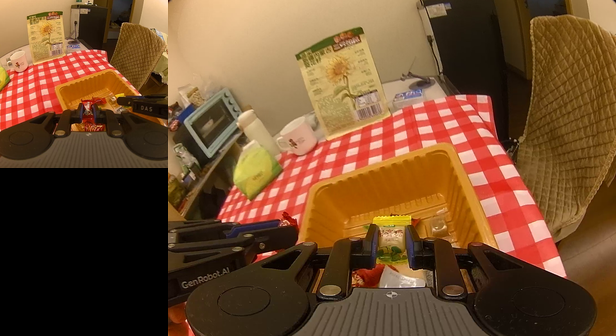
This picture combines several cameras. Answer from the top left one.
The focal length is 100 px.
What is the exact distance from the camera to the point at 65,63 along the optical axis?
1.549 ft

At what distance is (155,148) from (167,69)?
185.9 cm

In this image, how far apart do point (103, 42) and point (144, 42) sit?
224.8 cm

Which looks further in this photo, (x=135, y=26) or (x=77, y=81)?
(x=135, y=26)

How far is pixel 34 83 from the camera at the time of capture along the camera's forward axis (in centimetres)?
36.4

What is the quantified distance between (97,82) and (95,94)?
4.4 cm

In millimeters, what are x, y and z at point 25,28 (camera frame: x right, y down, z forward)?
(-669, -611, 800)

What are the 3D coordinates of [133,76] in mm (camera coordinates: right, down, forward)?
(444, -64, 778)

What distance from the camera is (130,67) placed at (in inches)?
30.84

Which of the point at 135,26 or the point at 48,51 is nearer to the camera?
the point at 48,51

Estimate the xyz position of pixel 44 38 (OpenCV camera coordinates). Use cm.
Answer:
(-20.3, -23.2, 42.4)

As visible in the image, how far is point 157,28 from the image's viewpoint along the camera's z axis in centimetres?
145.7

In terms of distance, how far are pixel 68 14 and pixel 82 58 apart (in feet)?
2.599

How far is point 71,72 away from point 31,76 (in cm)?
18.4

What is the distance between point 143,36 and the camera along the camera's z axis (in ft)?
1.899

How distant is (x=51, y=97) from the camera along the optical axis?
0.321 meters

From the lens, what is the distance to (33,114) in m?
0.270

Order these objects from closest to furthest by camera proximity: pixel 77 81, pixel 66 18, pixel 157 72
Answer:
pixel 77 81 < pixel 66 18 < pixel 157 72

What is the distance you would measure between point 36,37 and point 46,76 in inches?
8.59

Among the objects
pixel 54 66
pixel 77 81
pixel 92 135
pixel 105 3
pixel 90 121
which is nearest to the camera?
pixel 92 135

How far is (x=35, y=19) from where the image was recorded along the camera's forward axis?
0.357m

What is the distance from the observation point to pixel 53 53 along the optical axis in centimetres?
47.9

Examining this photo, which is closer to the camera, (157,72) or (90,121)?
(90,121)
